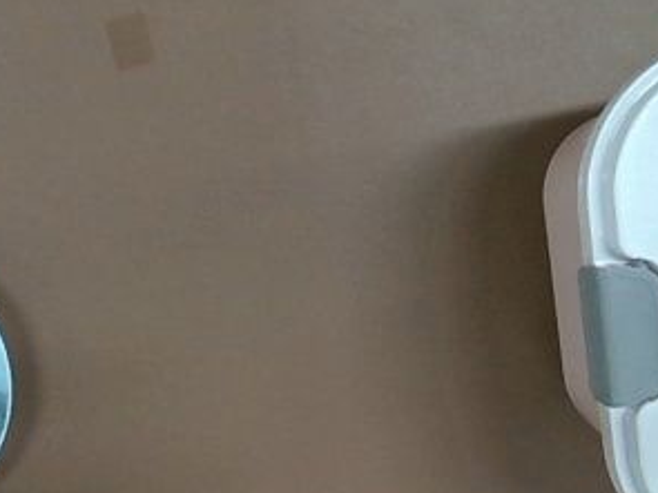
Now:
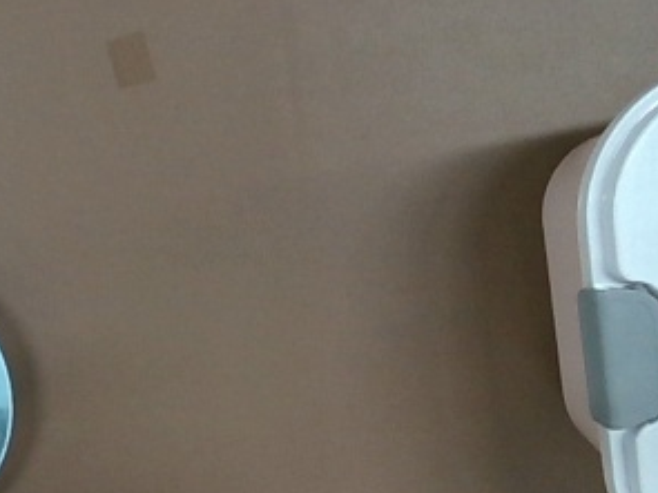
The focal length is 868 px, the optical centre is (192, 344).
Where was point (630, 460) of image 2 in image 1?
[630, 438]
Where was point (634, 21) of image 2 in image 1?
[636, 0]
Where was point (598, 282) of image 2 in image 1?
[599, 259]
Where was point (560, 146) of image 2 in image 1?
[561, 126]
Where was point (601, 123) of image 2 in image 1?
[601, 103]
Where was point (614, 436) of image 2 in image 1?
[615, 414]
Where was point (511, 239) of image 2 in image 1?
[512, 221]
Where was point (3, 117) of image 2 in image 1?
[2, 98]
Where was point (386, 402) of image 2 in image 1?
[387, 385]
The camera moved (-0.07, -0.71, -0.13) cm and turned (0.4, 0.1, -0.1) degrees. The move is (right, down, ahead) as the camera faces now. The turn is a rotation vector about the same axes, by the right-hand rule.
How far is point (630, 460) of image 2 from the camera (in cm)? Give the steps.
Match in image 1: (630, 438)
Lens distortion: small
Corrected for the turn = (630, 438) rotated by (-0.4, -0.1, 0.1) degrees = (628, 445)
Shift in y = 445 - 460 = -15 px
Pixels from centre = 445 - 344 = 101 px
Depth = (focal length · move down - pixels from centre · move ahead) / shift = (868 · (-0.71) - 101 · (-0.13)) / (-15) = (-616.28 - (-13.13)) / (-15) = -603.15 / (-15) = 40.2 cm
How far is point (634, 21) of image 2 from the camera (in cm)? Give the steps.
Match in image 1: (636, 0)
Lens distortion: small
Corrected for the turn = (636, 0) rotated by (-0.4, -0.1, 0.1) degrees = (633, 8)
Shift in y = 8 - 21 = -13 px
Pixels from centre = 8 - 344 = -336 px
Depth = (focal length · move down - pixels from centre · move ahead) / shift = (868 · (-0.71) - (-336) · (-0.13)) / (-13) = (-616.28 - 43.68) / (-13) = -659.96 / (-13) = 50.8 cm
